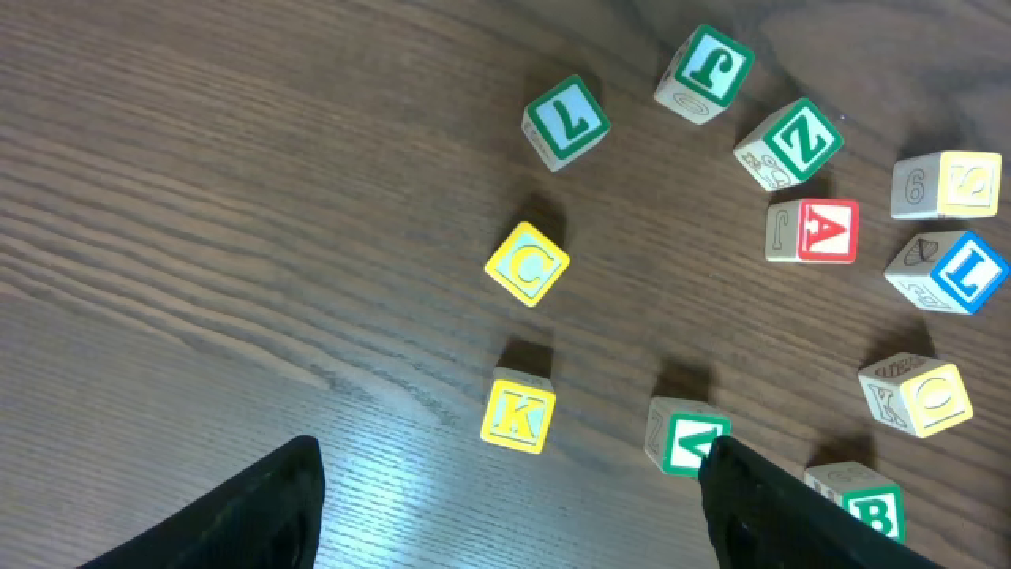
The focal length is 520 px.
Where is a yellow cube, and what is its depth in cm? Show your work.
Location: (528, 263)
Edges: (502, 243), (552, 285)
Apparent size = √((552 - 502)² + (285 - 243)²) = 65 px
Physical size ≈ 3.0 cm
Depth = focal length × physical size / apparent size = 520 × 3.0 / 65 = 24.0 cm
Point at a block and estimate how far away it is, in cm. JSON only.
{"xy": [945, 271], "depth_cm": 24.6}
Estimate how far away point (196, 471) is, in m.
0.267
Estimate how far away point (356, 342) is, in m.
0.267
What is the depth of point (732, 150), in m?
0.271
